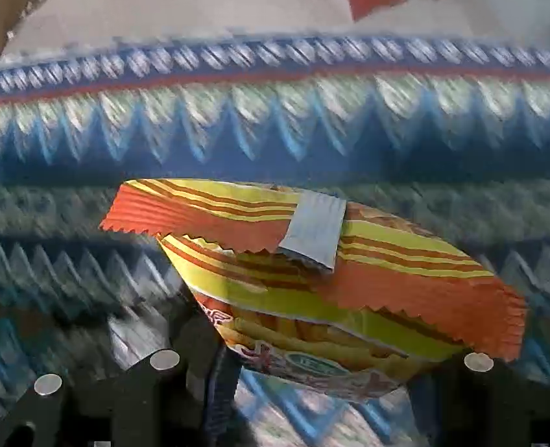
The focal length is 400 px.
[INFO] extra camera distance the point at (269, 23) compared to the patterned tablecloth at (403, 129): 44.9 centimetres
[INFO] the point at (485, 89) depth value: 16.2 centimetres
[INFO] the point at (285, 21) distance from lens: 61.7 centimetres
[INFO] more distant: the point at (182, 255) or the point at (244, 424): the point at (244, 424)
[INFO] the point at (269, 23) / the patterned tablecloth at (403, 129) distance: 54.2 centimetres
